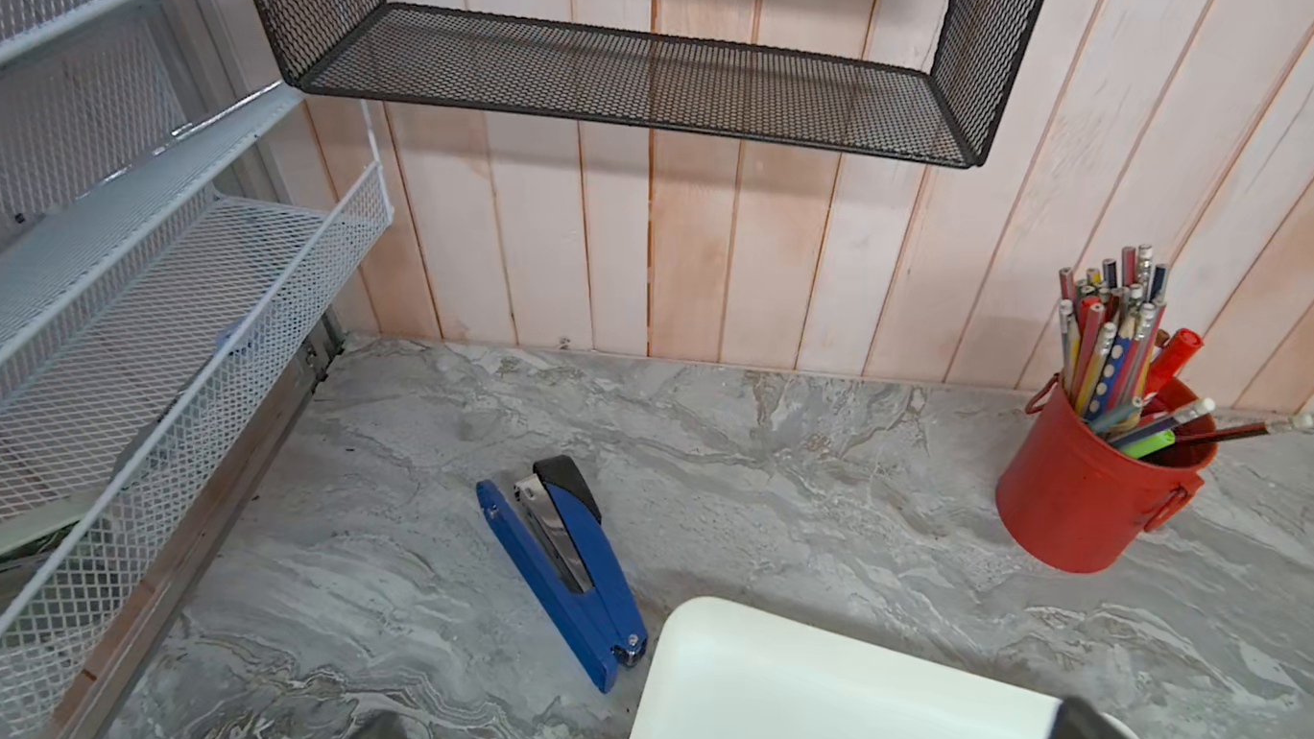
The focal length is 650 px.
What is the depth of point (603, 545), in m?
0.404
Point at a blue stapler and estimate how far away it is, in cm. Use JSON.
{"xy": [562, 553], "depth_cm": 40.0}
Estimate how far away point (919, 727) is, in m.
0.367
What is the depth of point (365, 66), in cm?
31.1
